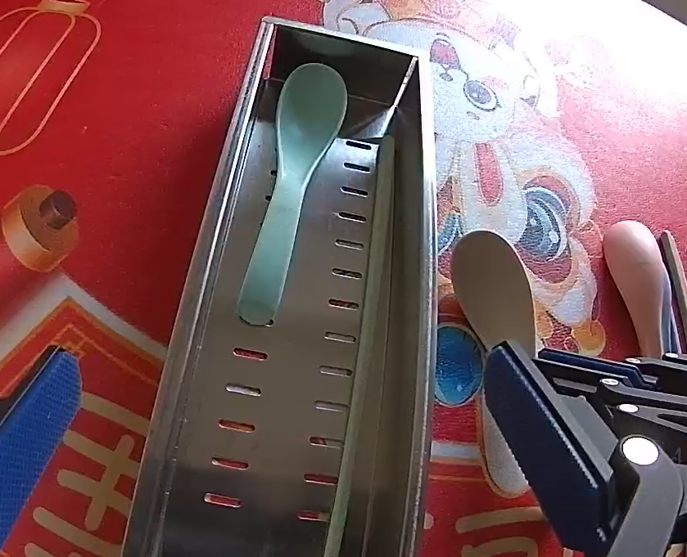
> What's the 3D distance pixel column 38, row 93 to pixel column 350, row 467?
1. 18 inches
2. 10 inches
2.
> Range to pixel column 681, row 351?
1. 5 inches
2. 11 inches
2.
> In this picture, how far from the camera is pixel column 350, row 467?
1. 29 inches
2. 8 inches
3. 15 inches
4. 55 inches
2.
> How far does pixel column 351, row 443 lie from the point of view of this shot?
1. 14 inches
2. 8 inches
3. 40 inches
4. 23 inches
2.
> the depth at pixel column 375, row 537?
1. 5 inches
2. 10 inches
3. 7 inches
4. 3 inches
3.
> Given 5.6 inches, is pixel column 556, row 373 nearer the camera than that?
1. No
2. Yes
1.
> Please give distance of pixel column 375, row 537 from pixel column 411, row 235.
1. 10 inches
2. 5 inches
2.
